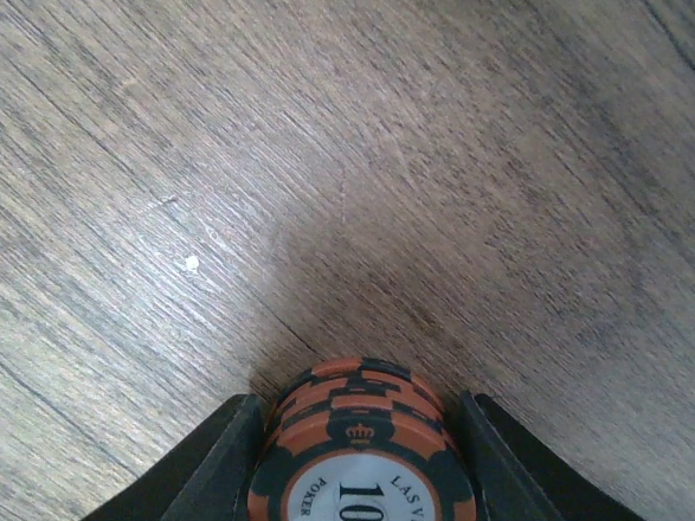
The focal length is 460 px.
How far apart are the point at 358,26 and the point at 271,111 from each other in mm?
21

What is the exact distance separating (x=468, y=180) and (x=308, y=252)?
33 millimetres

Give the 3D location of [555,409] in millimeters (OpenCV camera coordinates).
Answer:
(44, 31, 96)

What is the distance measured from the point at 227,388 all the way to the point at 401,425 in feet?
0.136

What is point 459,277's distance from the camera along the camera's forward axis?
9.0 cm

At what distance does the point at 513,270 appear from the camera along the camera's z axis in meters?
0.089

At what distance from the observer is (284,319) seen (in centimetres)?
9.4

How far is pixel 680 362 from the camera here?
9.2 centimetres

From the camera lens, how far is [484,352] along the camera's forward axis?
93 millimetres

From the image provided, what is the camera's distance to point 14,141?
0.287ft

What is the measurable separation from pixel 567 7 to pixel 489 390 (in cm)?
7.3

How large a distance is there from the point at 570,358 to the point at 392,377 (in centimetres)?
3.7

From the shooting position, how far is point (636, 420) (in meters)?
0.096

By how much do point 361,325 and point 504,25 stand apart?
6.0cm

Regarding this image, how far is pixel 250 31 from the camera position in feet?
0.263

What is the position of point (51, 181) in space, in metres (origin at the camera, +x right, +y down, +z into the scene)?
(-0.057, -0.015, 0.089)

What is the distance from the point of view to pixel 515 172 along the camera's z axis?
0.084 meters

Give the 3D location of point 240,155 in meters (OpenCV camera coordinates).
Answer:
(-0.020, -0.020, 0.086)
